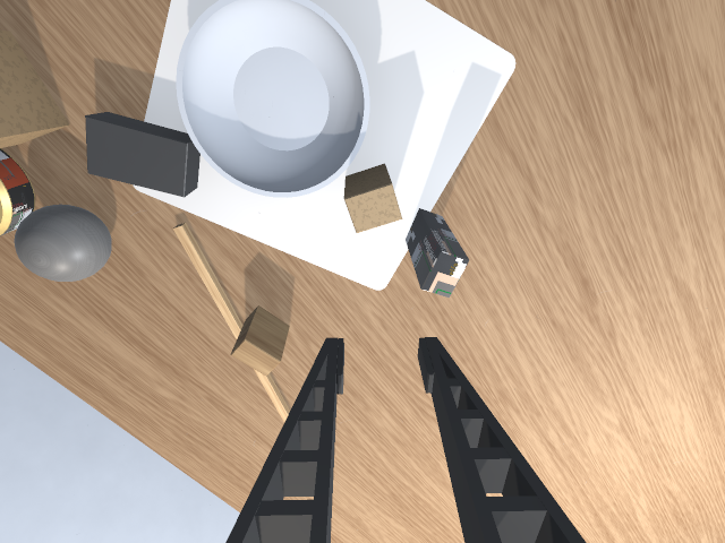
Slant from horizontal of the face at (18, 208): 90 deg
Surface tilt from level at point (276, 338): 90 deg
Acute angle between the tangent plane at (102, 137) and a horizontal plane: 0 deg
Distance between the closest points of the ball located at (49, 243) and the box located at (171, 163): 37 millimetres
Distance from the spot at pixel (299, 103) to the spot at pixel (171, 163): 113 millimetres
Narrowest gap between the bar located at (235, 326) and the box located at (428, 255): 193 millimetres
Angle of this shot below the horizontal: 63 deg
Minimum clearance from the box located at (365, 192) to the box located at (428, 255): 28 millimetres
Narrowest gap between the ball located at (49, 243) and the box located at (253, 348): 135 millimetres
